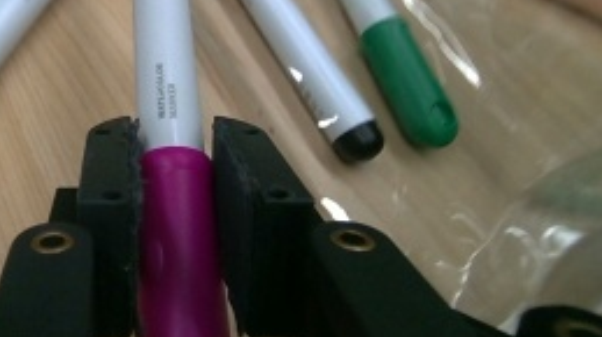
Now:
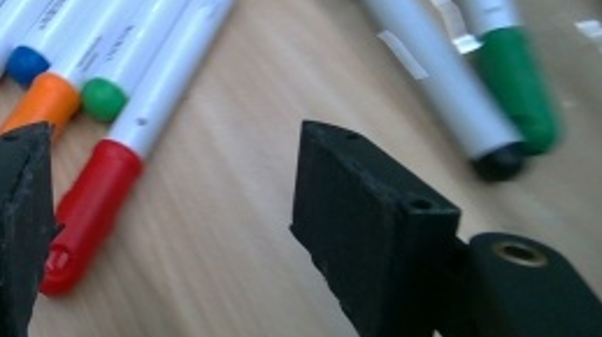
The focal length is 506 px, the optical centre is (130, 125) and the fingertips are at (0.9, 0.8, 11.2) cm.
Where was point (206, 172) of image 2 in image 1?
[7, 164]
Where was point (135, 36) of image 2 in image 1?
out of view
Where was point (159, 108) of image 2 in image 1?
out of view
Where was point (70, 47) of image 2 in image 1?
out of view
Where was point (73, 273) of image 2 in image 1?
out of view
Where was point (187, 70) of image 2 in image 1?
out of view
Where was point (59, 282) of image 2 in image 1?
out of view
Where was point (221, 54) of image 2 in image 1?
[44, 37]
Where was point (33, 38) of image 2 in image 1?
out of view
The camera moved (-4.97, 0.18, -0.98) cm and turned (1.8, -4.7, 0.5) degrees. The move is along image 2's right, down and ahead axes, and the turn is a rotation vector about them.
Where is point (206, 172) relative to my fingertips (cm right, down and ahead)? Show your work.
Same point in image 1: (7, 164)
Lens distortion: small
Without the rotation = (7, 164) rotated by (-1.8, 4.7, -0.5) degrees = (50, 180)
Parallax in x = 50 - 206 = -156 px
Pixels from centre = 50 - 130 = -80 px
Depth = (focal length × move right - pixels from centre × move ahead) / parallax = (506 × (-4.97) - (-80) × (-0.98)) / (-156) = (-2514.82 - 78.4) / (-156) = -2593.22 / (-156) = 16.6 cm
Right of the camera = (x - centre x) × depth / focal length = (206 - 130) × 16.6 / 506 = 2.5 cm
Down from the camera = (y - centre y) × depth / focal length = (172 - 125) × 16.6 / 506 = 1.5 cm
From the fingertips = (right, down, depth) - fingertips = (2.5, 1.5, 16.6) - (0.9, 0.8, 11.2) = (1.6, 0.7, 5.4) cm
Would closing now pinch that exact spot? no
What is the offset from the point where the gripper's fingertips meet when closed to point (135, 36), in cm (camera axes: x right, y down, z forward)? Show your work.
Same point in image 1: out of view, so can't triangulate
Depth ≈ 17.8 cm
Right of the camera = (x - centre x) × depth / focal length = (135 - 130) × 17.8 / 506 = 0.2 cm
Down from the camera = (y - centre y) × depth / focal length = (36 - 125) × 17.8 / 506 = -3.1 cm
From the fingertips = (right, down, depth) - fingertips = (0.2, -3.1, 17.8) - (0.9, 0.8, 11.2) = (-0.7, -3.9, 6.6) cm
Would closing now pinch that exact spot? no
